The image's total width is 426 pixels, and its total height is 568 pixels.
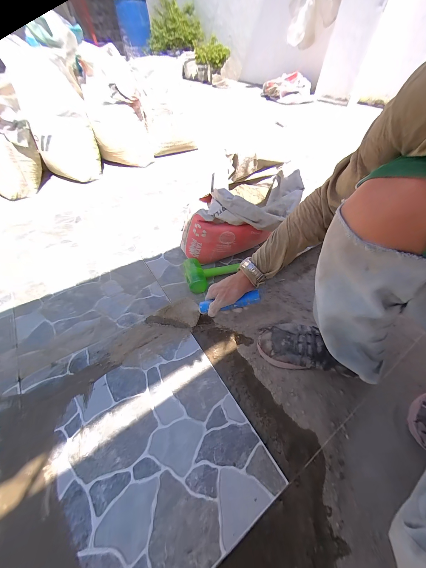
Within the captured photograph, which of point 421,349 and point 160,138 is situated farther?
point 160,138

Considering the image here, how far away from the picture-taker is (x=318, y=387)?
1.587 feet

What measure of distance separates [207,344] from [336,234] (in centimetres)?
41.9

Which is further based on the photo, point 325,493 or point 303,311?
point 303,311

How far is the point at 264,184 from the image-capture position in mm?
756

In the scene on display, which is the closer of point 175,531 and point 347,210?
point 347,210

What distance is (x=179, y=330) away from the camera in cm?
57.4

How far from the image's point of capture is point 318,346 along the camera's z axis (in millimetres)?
470

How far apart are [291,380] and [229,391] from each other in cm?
15.2

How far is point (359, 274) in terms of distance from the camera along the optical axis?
0.793 feet

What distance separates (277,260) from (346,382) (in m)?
0.350

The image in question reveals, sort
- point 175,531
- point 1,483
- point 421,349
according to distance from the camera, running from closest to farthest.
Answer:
point 175,531
point 1,483
point 421,349

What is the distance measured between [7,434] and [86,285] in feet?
1.301

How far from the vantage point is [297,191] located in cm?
64.4

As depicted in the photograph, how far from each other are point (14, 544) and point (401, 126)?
0.782m

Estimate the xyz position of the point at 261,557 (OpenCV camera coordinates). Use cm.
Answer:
(8.1, 45.2, 33.6)

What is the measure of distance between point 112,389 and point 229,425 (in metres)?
0.283

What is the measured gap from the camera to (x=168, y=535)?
1.122 ft

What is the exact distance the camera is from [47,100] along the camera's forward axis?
0.919 meters

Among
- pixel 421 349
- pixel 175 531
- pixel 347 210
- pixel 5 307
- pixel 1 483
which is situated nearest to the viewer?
pixel 347 210

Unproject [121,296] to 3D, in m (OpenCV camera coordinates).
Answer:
(-0.291, 0.040, 0.647)

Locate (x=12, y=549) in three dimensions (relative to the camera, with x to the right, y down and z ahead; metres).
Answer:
(-0.333, 0.440, 0.336)

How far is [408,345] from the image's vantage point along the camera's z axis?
548 mm
